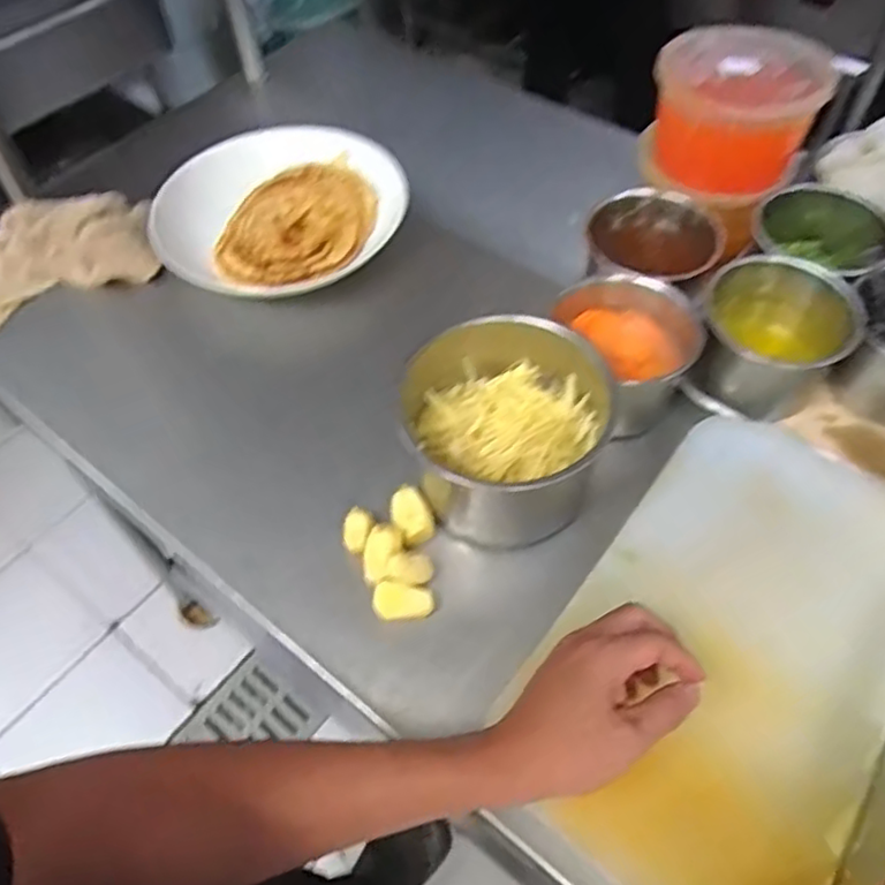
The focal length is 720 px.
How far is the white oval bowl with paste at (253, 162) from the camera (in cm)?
74.8
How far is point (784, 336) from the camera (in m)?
0.551
